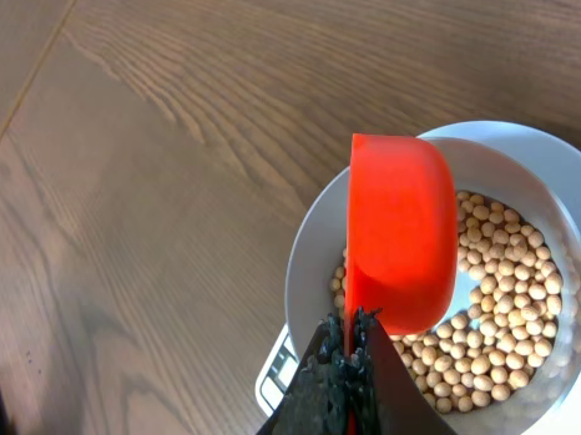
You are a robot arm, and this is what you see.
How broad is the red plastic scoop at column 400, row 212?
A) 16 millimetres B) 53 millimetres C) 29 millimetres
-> C) 29 millimetres
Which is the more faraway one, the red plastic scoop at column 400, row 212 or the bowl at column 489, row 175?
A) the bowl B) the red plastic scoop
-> A) the bowl
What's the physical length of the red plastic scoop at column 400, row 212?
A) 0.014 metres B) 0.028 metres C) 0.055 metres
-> C) 0.055 metres
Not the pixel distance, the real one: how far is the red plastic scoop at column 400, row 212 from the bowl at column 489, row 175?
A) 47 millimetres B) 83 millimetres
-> B) 83 millimetres
